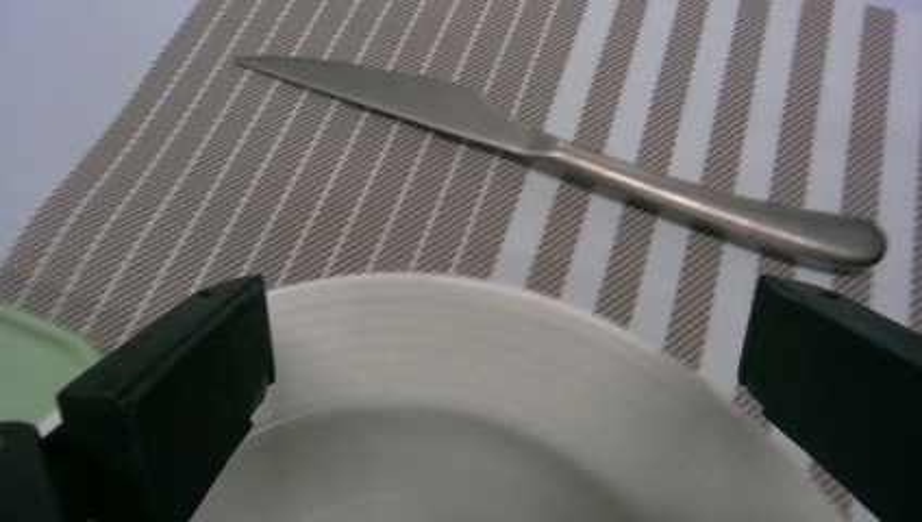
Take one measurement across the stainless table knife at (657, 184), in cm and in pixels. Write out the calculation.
Real span ≈ 21.9 cm
Endpoints: (268, 56), (881, 258)
Apparent span = √((881 - 268)² + (258 - 56)²) = 645 px
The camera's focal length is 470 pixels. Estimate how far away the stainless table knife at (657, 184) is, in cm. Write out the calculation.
Distance = focal length × real span / apparent span = 470 × 21.9 / 645 = 16.0 cm
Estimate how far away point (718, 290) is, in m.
0.146
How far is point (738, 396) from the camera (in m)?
0.137
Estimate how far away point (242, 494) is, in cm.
11.3
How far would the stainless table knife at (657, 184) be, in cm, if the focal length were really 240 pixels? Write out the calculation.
Distance = focal length × real span / apparent span = 240 × 21.9 / 645 = 8.1 cm
